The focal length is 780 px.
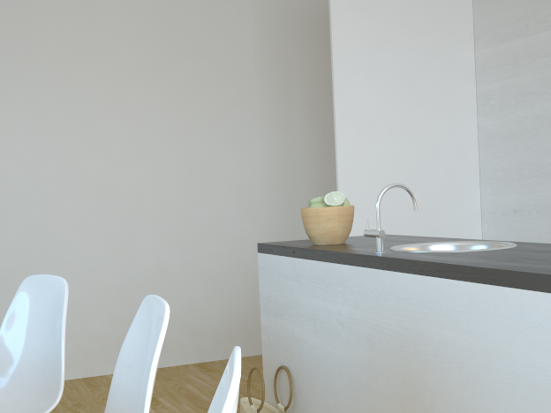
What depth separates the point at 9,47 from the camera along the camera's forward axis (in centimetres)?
497

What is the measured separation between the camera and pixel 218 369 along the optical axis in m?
5.21

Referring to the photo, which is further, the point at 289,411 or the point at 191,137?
the point at 191,137

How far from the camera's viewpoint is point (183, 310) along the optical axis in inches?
213

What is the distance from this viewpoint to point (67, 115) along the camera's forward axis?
5109 millimetres

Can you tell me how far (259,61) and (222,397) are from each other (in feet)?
14.8

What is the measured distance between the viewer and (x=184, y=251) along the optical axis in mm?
5408

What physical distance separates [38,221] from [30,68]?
98 cm

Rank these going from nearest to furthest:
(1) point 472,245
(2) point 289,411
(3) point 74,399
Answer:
(1) point 472,245, (2) point 289,411, (3) point 74,399

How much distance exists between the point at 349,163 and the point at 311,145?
4.70ft

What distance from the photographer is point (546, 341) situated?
5.48 ft

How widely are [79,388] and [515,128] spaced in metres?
3.04

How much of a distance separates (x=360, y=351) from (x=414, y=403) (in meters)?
0.31

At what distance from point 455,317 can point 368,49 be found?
2.72 m

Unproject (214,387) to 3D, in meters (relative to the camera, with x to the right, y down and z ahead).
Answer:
(-0.37, 1.09, 4.71)

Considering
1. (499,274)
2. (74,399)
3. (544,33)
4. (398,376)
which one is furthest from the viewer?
(74,399)

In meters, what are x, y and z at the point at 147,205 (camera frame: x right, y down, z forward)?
(-0.87, -0.01, 5.31)

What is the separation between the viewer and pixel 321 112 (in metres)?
5.82

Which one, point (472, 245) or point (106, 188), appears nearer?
point (472, 245)

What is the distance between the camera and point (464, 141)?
4.68 meters

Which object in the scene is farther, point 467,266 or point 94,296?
point 94,296

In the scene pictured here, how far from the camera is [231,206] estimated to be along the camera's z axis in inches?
218

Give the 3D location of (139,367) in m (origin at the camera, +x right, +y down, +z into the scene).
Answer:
(-0.35, 0.42, 2.03)
